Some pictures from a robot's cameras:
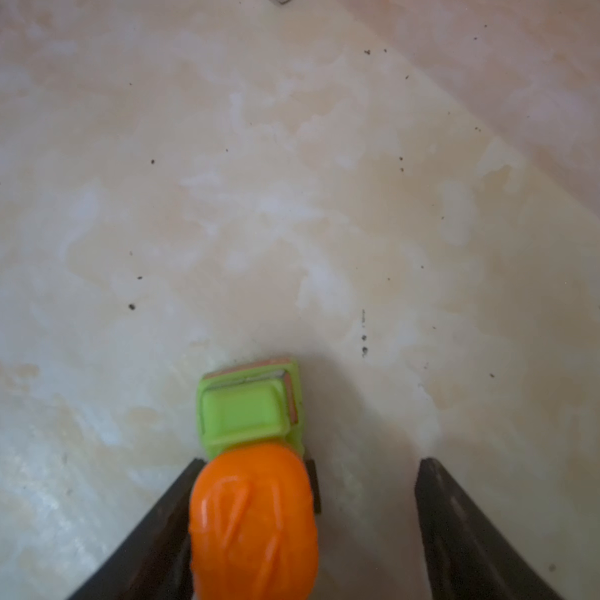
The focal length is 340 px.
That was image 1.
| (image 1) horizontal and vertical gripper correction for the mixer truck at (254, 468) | left by 1.1 cm, up by 2.6 cm |
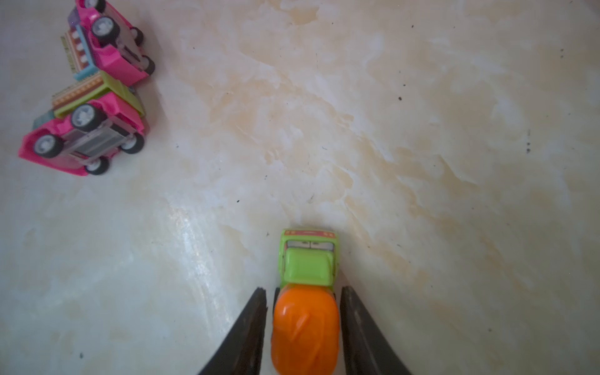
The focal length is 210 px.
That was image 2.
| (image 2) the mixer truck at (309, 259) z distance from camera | 8.6 cm |
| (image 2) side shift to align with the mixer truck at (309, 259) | right by 0.4 cm |
